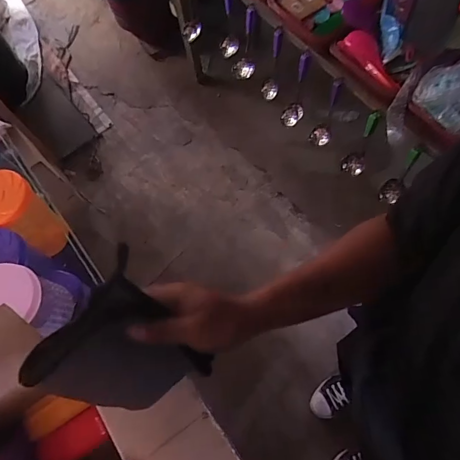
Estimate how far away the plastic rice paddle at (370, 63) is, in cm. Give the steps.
Endpoints: (340, 40), (398, 89)
Physical size ≈ 17.7 cm
Size in pixels = √((398 - 340)² + (89 - 40)²) = 76 px
Focal length ≈ 390 px
Depth = focal length × physical size / size in pixels = 390 × 17.7 / 76 = 90.8 cm
